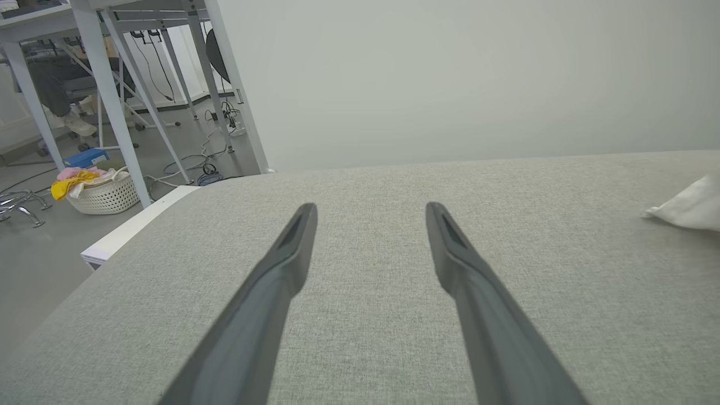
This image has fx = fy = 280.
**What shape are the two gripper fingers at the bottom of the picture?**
They are long and narrow, with rounded tips.

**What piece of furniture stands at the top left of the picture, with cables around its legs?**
A table or desk

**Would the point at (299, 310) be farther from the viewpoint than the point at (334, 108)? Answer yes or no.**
no

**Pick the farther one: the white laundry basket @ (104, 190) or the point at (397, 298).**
the white laundry basket @ (104, 190)

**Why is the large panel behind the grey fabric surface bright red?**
It isn't red; it's a pale white.

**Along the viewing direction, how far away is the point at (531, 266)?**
9.0 inches

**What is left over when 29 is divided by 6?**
The remainder is 5.

